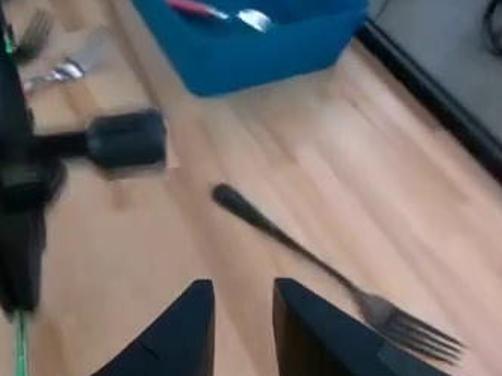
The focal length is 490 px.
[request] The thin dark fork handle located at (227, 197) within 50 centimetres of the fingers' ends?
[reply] Yes.
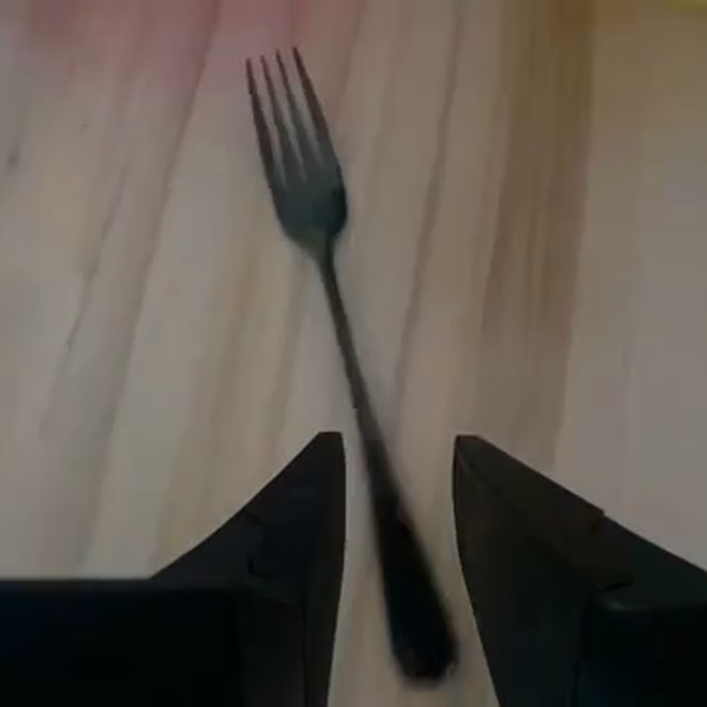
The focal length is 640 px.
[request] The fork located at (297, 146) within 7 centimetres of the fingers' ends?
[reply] No.
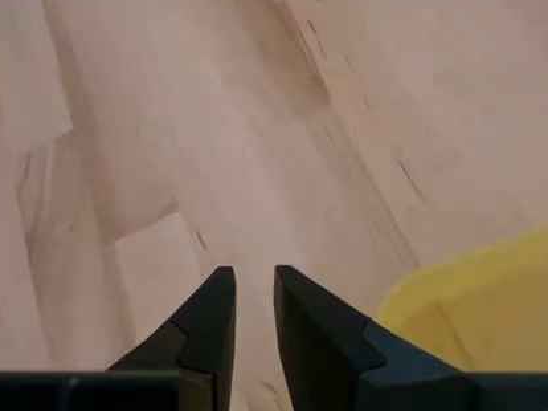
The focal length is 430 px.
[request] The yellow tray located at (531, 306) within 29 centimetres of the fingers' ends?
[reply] Yes.
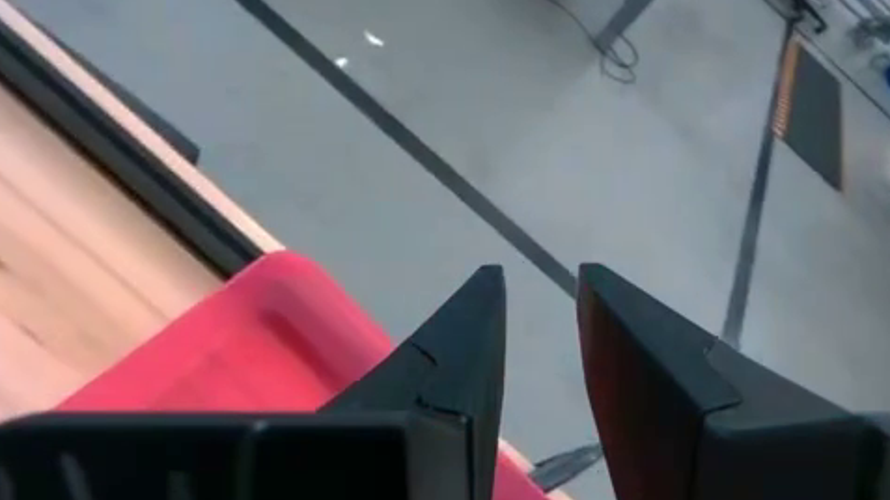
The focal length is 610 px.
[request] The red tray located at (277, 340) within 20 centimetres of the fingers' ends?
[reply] No.
